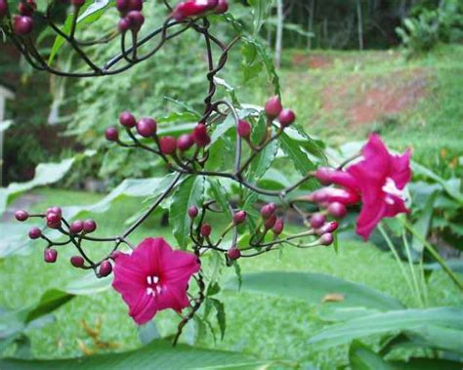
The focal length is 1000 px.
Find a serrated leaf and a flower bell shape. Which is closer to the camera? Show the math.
Serrated leaf: pixel (182, 206), depth ≈ 63.5 cm
Flower bell shape: pixel (380, 184), depth ≈ 52.1 cm
Comparison: 52.1 < 63.5
Closer to the camera: flower bell shape
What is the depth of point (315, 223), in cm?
53.9
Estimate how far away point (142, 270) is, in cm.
59.3
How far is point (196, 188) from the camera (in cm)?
63.2
